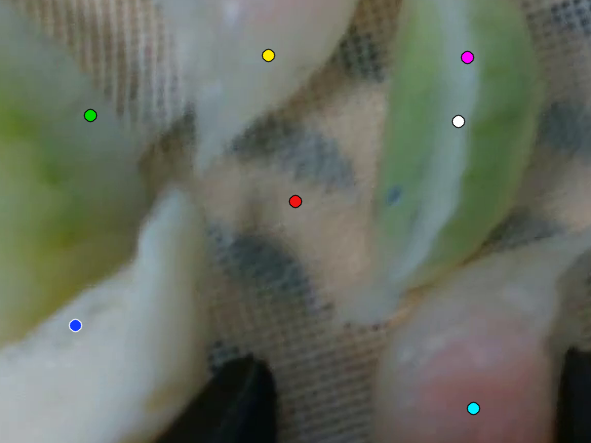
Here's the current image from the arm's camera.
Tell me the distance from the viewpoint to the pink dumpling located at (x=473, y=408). 10.6 cm.
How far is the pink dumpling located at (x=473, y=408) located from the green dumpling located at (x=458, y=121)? 3.3 cm.
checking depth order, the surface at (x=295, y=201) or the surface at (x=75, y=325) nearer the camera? The surface at (x=75, y=325).
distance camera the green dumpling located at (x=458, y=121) 9.9 cm.
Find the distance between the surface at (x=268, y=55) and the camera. 10.4 cm.
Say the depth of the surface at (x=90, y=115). 11.0 cm.
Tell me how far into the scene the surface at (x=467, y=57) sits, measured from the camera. 9.8 cm.
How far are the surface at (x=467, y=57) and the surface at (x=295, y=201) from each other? 3.0 cm.
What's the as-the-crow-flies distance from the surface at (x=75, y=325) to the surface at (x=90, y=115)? 2.8 cm.
